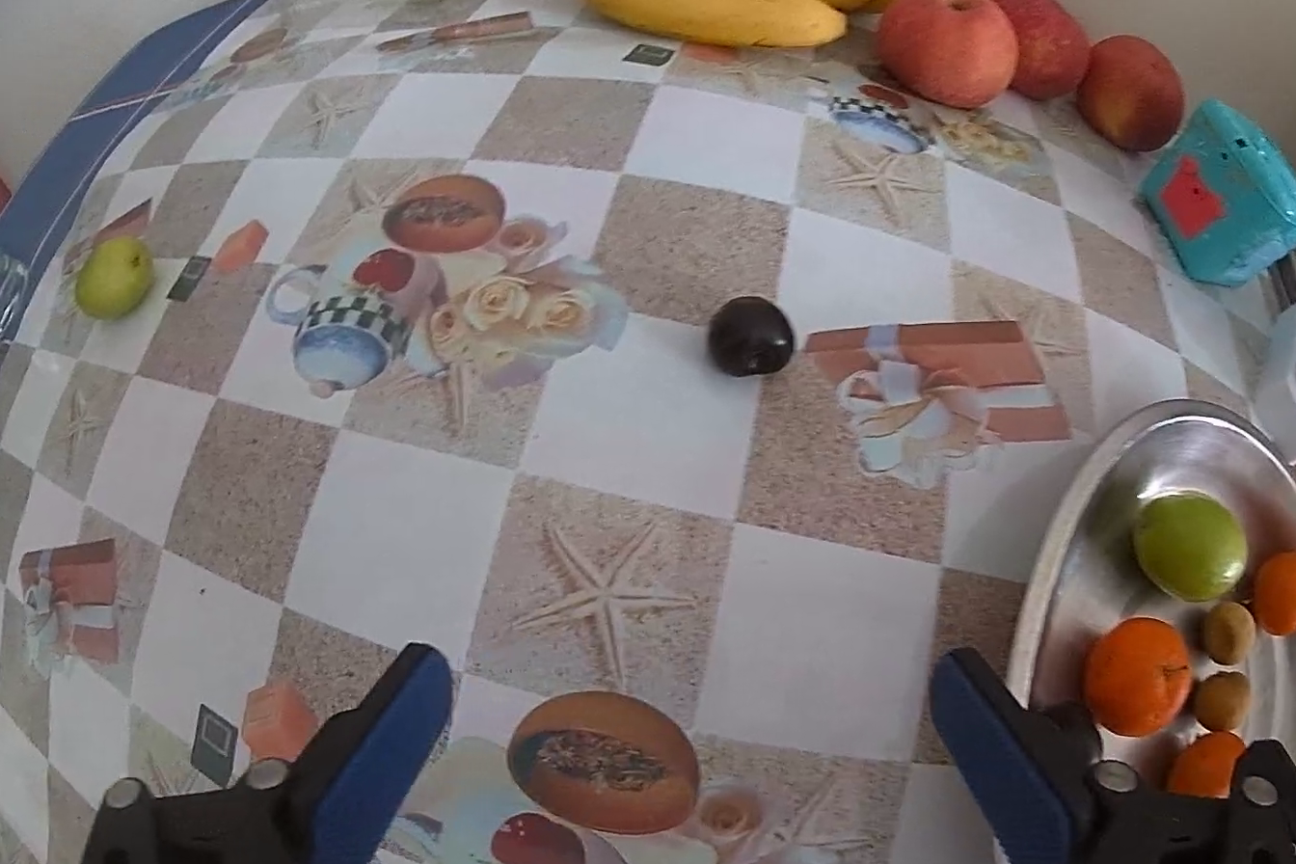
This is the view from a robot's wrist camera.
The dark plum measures twenty-seven millimetres across.
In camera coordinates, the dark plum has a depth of one hundred sixty-nine millimetres.
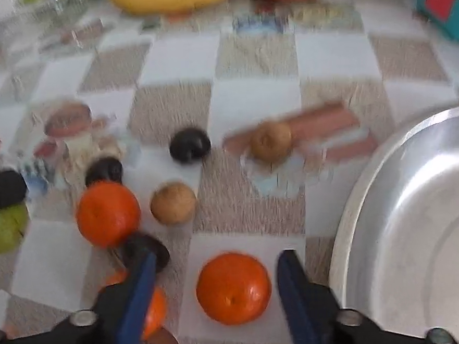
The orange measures thirty-six millimetres across.
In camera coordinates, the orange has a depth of one hundred thirty-nine millimetres.
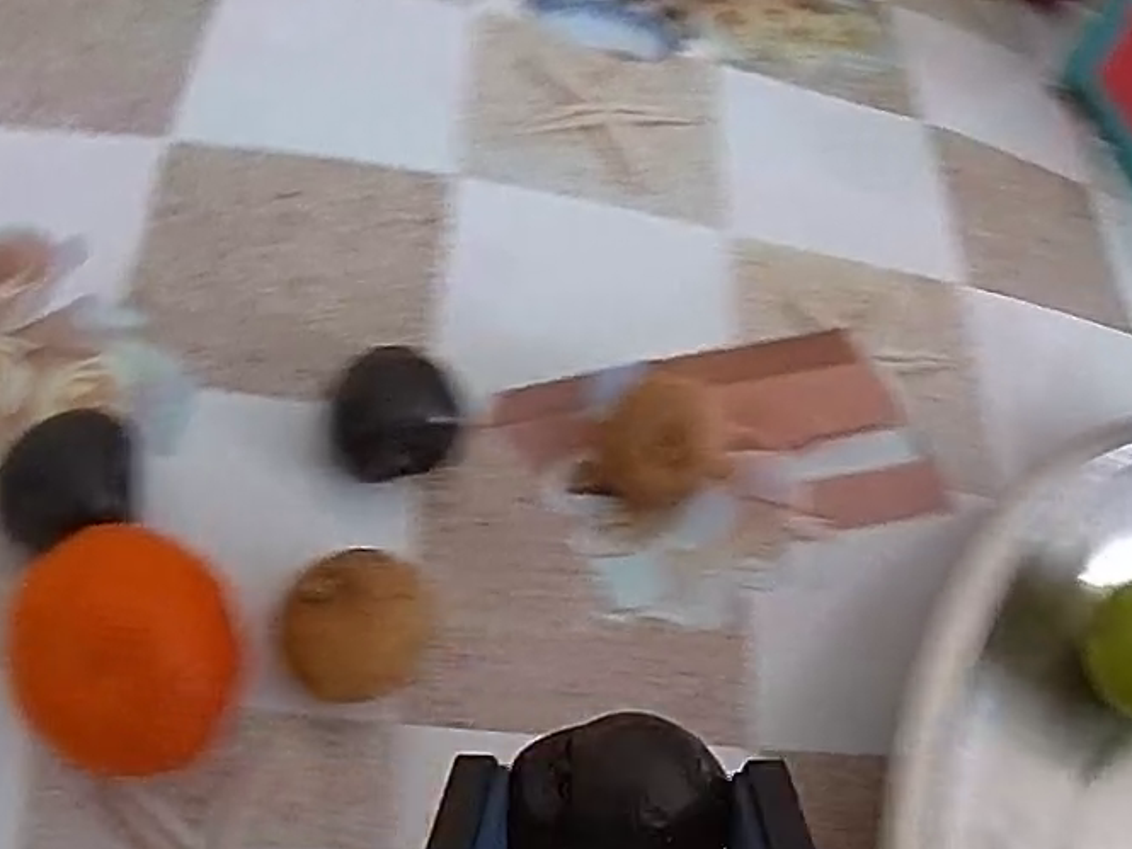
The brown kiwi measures twenty-six millimetres across.
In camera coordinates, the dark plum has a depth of one hundred eleven millimetres.
